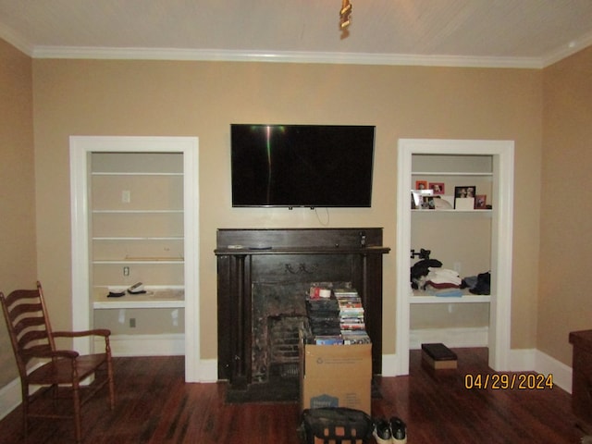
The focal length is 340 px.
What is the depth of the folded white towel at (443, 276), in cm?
325.8
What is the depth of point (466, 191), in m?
3.469
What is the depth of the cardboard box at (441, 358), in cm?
310.9
